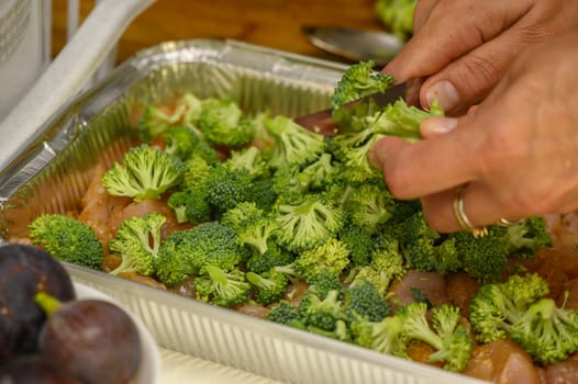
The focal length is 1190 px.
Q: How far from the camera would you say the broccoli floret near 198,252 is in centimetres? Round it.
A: It's about 61 cm away.
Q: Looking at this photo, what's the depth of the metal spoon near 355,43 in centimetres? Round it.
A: Around 91 cm.
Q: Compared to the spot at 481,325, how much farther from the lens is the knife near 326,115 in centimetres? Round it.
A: Approximately 9 cm.
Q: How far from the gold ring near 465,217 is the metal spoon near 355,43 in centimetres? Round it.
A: Best guess: 39 cm.
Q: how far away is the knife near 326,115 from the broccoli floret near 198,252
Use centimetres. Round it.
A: approx 12 cm
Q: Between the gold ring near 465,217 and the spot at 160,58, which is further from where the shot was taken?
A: The spot at 160,58, by depth.
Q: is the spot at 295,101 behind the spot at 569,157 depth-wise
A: Yes.
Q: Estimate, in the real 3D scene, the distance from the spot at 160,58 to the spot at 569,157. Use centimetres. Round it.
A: Somewhere around 34 cm.
